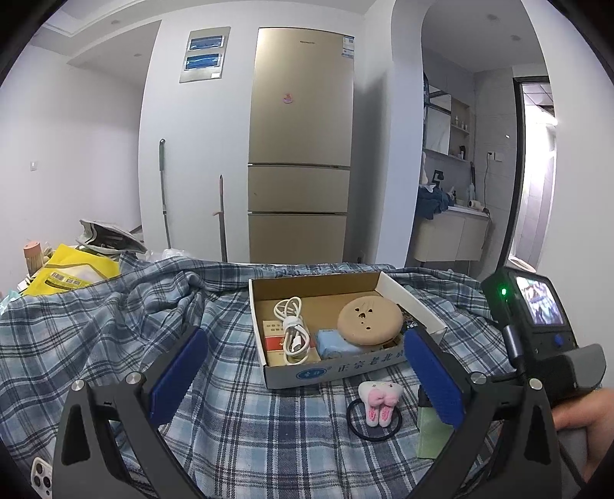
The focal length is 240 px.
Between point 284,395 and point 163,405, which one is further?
point 284,395

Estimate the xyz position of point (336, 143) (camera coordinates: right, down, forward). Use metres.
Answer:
(0.153, -0.586, 1.093)

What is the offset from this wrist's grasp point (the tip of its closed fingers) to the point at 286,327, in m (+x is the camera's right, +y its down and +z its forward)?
(-0.023, 0.043, 0.129)

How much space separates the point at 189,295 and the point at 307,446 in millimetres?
280

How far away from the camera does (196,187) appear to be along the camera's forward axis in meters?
1.508

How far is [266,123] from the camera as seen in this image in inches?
39.42

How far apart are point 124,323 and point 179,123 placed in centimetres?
162.8

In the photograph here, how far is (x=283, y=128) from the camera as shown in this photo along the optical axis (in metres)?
1.026

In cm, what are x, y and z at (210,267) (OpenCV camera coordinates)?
(-16.5, 1.5, 38.4)

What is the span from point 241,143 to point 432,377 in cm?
169.1

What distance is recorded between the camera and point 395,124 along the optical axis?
3.755 ft

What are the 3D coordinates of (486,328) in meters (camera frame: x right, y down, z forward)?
(0.309, 0.119, 0.307)

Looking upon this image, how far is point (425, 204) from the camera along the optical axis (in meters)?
1.360

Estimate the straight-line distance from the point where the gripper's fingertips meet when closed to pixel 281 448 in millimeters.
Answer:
134

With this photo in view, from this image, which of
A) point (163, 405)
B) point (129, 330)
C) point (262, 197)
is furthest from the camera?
point (262, 197)

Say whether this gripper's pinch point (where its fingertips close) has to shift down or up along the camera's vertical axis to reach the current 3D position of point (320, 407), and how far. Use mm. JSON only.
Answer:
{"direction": "down", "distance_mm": 112}

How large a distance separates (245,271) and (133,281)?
20.8 centimetres

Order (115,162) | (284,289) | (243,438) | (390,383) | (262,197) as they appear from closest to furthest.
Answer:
1. (243,438)
2. (390,383)
3. (284,289)
4. (262,197)
5. (115,162)

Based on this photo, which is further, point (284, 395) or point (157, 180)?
point (157, 180)

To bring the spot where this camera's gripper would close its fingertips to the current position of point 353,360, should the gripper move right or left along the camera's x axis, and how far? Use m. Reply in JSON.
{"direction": "right", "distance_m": 0.048}

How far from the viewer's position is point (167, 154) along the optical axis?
1.376 m

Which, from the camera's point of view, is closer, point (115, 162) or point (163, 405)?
point (163, 405)

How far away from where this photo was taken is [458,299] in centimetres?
38.8

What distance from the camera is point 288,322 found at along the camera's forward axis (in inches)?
10.36

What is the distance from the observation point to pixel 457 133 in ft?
5.190

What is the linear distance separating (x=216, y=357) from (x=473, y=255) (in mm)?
2012

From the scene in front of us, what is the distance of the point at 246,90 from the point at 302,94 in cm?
63.9
